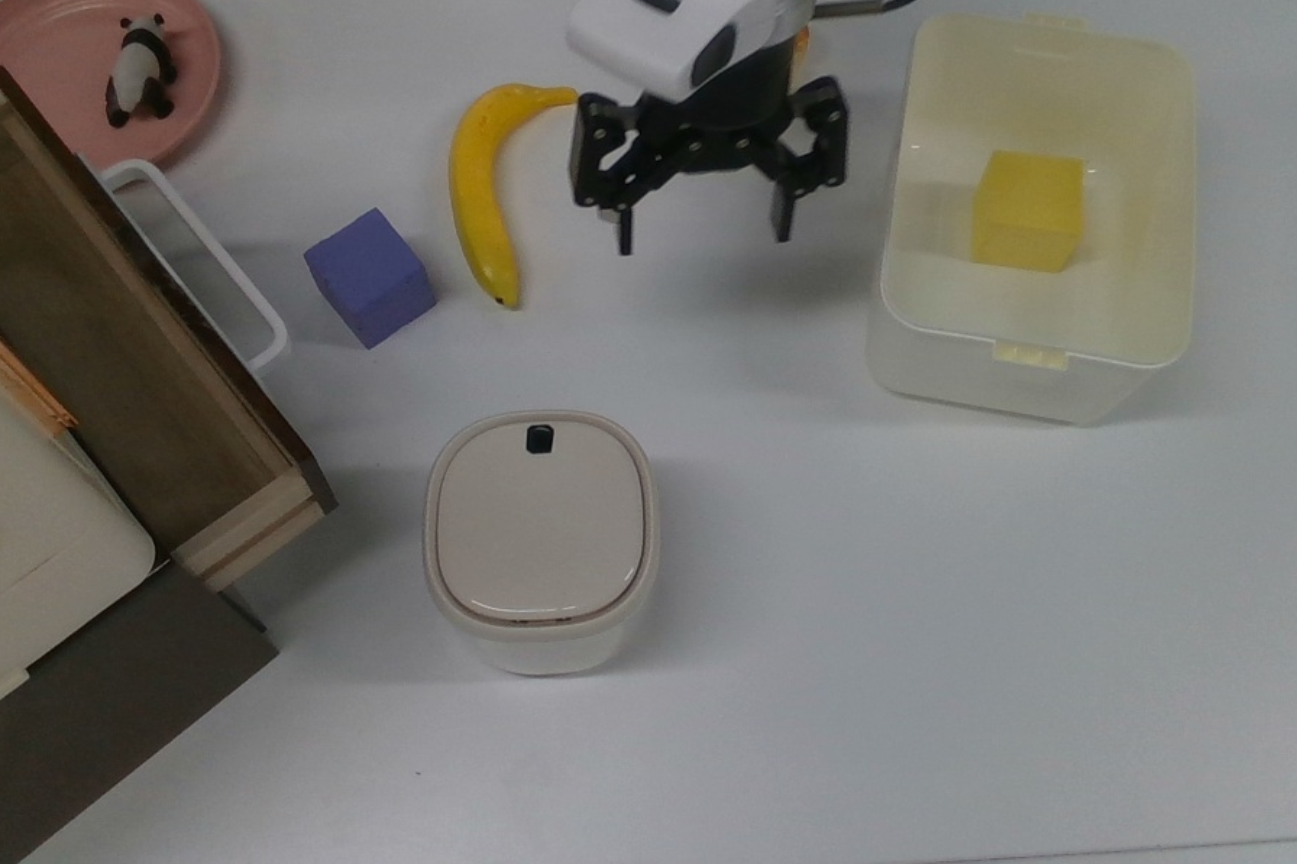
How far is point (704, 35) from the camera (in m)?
0.548
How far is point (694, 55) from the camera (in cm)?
54.7
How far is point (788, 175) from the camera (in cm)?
70.5
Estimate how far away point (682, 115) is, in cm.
63.4
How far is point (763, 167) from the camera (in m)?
0.689
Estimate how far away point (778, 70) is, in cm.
62.0
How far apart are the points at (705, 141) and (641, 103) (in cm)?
3.8
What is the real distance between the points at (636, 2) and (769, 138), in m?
0.145
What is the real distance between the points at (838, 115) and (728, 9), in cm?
13.8
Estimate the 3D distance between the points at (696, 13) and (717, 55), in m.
0.021
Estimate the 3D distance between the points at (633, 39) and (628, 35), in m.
0.003
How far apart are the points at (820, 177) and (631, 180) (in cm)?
10.7
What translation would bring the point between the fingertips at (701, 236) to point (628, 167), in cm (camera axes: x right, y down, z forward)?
-4.0, -3.5, -4.2
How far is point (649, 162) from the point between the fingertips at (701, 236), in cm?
7.0
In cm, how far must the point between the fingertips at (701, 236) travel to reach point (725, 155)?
7.5
